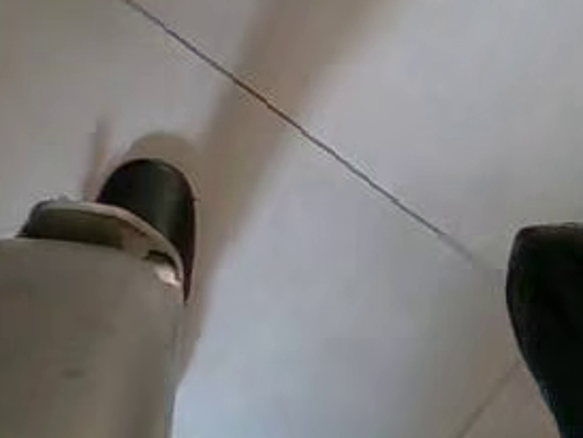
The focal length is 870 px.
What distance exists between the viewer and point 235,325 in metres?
0.64

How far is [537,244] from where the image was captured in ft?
0.34

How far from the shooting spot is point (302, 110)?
609 mm

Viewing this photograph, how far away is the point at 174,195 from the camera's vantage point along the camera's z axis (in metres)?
0.58

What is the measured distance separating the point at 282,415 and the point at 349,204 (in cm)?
16.7

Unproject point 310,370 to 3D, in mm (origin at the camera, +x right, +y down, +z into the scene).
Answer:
(12, 111, 651)

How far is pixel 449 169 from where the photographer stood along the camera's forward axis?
0.63 metres

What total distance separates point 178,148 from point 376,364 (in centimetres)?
21.6

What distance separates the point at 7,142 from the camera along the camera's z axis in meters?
0.59

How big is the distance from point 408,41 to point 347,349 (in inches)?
8.91

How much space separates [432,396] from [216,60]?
29.3 centimetres

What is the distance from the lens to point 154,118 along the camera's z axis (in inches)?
23.59

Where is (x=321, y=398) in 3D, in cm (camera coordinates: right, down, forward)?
(1.9, 13.2, 65.6)

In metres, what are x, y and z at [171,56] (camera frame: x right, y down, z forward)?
(-0.084, -0.113, 0.590)

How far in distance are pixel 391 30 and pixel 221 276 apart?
212 millimetres

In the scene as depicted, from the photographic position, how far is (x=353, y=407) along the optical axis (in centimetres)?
66.0

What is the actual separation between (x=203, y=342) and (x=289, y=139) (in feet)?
0.53

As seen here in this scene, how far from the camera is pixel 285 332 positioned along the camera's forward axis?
2.108 feet
